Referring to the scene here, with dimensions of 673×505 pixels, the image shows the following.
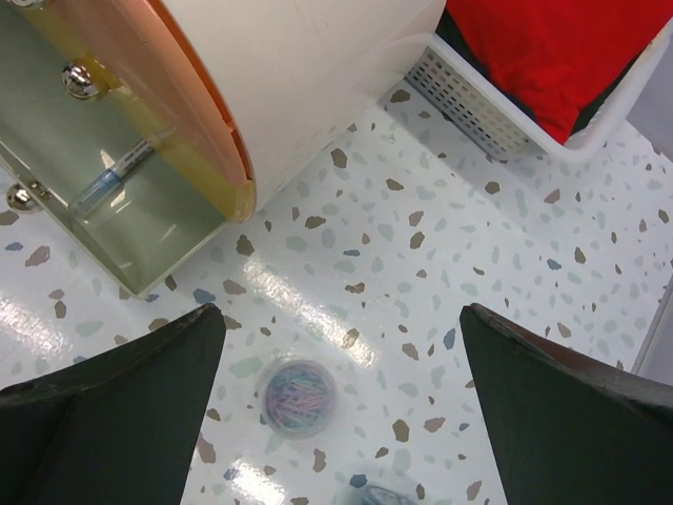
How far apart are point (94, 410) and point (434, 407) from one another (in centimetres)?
36.6

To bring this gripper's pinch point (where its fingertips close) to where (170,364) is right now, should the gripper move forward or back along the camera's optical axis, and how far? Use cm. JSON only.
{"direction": "back", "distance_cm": 4.5}

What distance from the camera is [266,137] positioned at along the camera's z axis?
0.190 metres

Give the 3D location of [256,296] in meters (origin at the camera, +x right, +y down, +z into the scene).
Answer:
(-0.079, 0.033, 0.368)

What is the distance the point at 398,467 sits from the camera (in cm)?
37.7

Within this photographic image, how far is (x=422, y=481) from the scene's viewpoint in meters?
0.381

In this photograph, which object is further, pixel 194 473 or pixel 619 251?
pixel 619 251

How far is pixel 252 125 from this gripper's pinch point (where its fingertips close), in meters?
0.089

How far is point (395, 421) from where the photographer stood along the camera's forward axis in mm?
383

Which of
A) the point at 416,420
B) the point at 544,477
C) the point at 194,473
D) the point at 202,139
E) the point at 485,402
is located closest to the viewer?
the point at 544,477

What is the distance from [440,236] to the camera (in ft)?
1.396

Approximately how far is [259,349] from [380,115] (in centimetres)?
26.3

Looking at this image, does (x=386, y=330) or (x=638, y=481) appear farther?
(x=386, y=330)

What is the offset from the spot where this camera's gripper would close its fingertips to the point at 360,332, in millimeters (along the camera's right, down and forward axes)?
(16, 51, 238)

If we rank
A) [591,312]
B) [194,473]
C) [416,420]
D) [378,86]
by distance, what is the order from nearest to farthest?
[378,86], [194,473], [416,420], [591,312]

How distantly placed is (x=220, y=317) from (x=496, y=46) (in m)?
0.326

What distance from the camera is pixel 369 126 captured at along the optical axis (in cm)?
42.3

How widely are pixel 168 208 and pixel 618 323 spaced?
0.490 metres

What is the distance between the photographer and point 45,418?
0.061 m

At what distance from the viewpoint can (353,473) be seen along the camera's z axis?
36.6 cm

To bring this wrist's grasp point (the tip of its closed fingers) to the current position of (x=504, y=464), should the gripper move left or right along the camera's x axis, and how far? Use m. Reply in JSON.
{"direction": "right", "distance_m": 0.045}

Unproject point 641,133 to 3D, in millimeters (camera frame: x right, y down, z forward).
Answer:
(384, -163, 528)

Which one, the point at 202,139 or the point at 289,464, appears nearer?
the point at 202,139

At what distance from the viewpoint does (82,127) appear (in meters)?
0.324

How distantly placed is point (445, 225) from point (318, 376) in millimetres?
202

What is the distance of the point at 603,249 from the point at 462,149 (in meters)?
0.207

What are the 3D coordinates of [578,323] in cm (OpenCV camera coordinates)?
(25.9, 7.1, 45.4)
